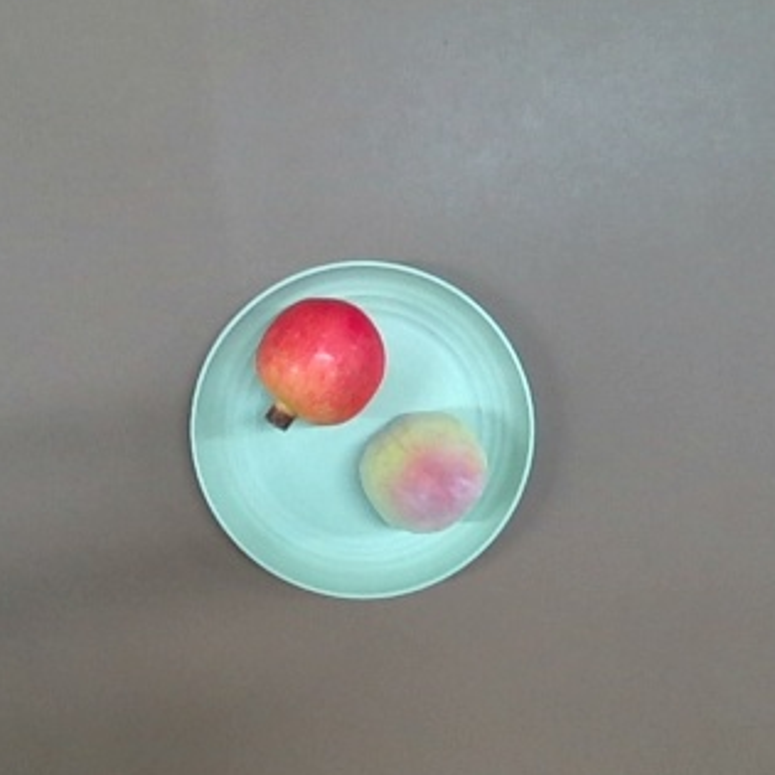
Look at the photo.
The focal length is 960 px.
### Would a ruler show the fruit at <426, 466> as wider than 2 inches?
Yep

### Is the width of the plate at <284, 490> above 7 inches?
Yep

